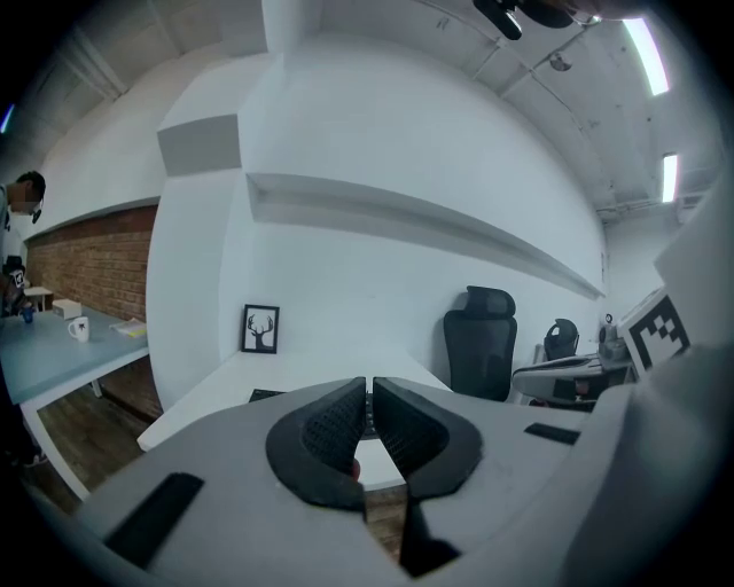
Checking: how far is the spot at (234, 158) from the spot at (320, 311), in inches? About 28 inches apart.
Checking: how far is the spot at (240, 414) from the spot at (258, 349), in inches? About 28 inches apart.
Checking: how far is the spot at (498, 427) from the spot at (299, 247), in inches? About 31 inches apart.
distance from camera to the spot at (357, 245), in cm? Depth: 78 centimeters.
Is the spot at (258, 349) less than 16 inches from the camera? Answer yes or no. No.
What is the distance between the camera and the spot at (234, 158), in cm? The spot at (234, 158) sits about 44 centimeters away.
